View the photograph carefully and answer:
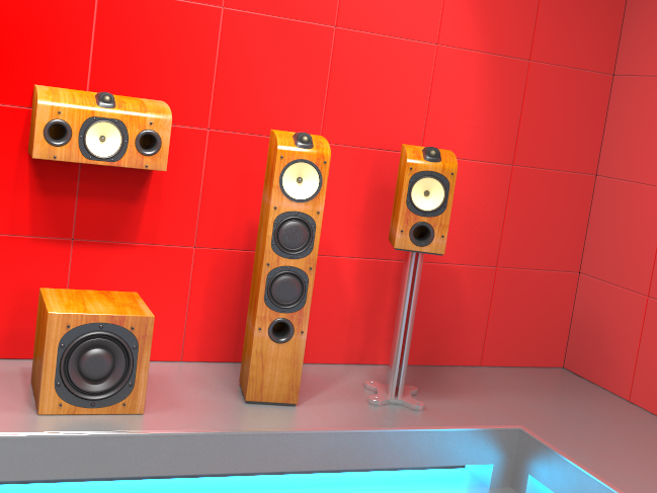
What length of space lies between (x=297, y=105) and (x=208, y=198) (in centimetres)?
55

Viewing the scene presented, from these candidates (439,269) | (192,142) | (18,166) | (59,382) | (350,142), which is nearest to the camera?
(59,382)

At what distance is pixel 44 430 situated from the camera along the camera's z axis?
9.63 feet

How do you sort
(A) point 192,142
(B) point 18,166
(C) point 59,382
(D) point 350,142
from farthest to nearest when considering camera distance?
(D) point 350,142 → (A) point 192,142 → (B) point 18,166 → (C) point 59,382

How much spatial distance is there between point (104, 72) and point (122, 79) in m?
0.08

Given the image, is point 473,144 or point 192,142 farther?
point 473,144

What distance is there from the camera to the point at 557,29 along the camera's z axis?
4239mm

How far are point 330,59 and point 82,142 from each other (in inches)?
45.1

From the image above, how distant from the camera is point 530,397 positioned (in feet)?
13.3

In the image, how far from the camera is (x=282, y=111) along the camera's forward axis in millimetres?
3811

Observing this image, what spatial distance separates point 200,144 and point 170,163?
0.49 ft

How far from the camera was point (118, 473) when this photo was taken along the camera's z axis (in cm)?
302

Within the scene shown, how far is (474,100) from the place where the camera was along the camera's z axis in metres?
4.15

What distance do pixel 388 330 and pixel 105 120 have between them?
1.66 metres

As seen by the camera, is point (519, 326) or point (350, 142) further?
point (519, 326)

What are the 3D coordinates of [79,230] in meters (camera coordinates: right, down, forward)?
(-1.00, -0.07, 3.59)

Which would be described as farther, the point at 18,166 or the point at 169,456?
the point at 18,166

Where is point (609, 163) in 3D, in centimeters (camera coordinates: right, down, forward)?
(138, -41, 440)

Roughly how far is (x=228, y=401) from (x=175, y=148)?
105 centimetres

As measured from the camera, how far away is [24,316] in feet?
11.7

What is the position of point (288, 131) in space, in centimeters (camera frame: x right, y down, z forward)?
(-17, -50, 384)

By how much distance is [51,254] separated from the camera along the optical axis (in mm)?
3567

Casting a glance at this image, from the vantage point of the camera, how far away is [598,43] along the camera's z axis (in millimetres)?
4340
